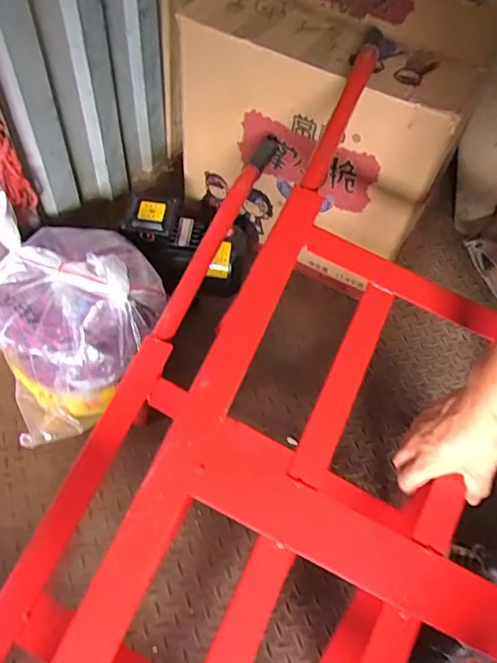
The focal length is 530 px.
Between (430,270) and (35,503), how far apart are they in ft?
3.624

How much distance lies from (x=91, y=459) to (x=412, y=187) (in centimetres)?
75.8

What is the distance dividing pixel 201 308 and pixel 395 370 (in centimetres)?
48.0

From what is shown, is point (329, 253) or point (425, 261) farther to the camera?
point (425, 261)

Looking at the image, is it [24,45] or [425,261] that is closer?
[24,45]

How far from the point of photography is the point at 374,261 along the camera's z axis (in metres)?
0.700

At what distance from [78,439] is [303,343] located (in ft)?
1.790

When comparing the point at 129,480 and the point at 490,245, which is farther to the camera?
the point at 490,245

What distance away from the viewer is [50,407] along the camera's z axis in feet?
3.599

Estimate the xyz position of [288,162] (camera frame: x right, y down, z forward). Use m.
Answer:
(0.082, -0.352, 1.138)

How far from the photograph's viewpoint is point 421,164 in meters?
0.996

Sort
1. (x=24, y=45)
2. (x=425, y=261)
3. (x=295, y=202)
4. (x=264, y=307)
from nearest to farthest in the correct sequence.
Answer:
(x=264, y=307), (x=295, y=202), (x=24, y=45), (x=425, y=261)

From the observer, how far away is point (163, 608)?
0.956 metres

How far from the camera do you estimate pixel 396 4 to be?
112.0cm

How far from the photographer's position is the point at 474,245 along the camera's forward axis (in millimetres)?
1279

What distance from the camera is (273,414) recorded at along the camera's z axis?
1.153 m

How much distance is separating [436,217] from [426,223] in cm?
2.8

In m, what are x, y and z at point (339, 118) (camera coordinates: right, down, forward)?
(0.140, -0.328, 0.847)

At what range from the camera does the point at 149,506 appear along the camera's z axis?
51.4cm

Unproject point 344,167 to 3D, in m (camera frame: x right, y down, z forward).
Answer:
(0.188, -0.322, 1.074)

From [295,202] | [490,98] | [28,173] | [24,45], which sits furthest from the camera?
[490,98]

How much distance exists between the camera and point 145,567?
1.599 ft

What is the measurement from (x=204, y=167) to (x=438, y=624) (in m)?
1.103
